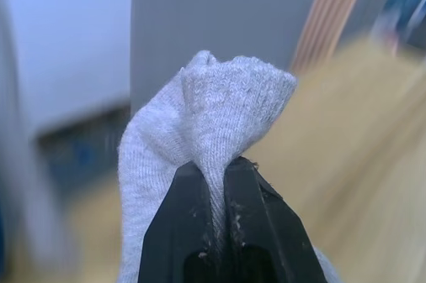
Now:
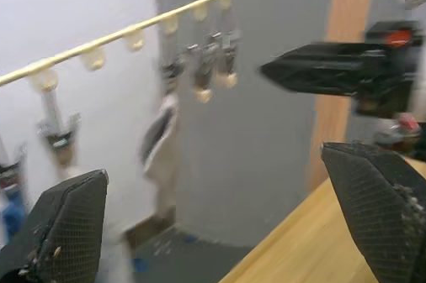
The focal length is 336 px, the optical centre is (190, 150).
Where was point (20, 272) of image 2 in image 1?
on the gripper
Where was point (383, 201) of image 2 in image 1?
on the gripper
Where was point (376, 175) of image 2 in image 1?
on the gripper
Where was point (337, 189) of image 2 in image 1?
on the gripper
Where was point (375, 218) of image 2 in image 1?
on the gripper
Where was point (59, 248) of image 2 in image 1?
on the gripper
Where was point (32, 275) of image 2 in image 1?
on the gripper
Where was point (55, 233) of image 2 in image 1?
on the gripper
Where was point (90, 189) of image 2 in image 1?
on the gripper
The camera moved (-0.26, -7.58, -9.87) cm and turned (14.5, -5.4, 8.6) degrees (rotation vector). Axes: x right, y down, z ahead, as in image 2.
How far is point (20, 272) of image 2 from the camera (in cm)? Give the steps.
Same point in image 1: it moves with the camera, so can't triangulate
Depth by eye ≈ 6.1 cm
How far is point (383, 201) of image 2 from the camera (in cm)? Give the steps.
Same point in image 1: it moves with the camera, so can't triangulate
Depth by eye ≈ 7.3 cm
